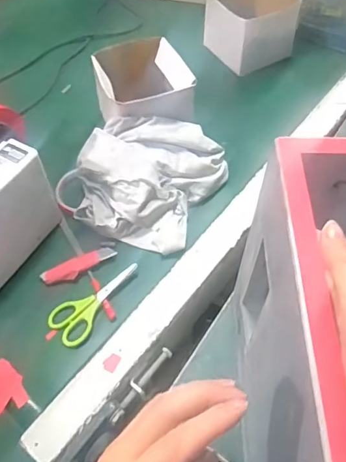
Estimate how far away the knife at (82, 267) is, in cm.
64.3
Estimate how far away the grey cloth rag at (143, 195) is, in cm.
69.2
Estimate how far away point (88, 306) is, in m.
0.608
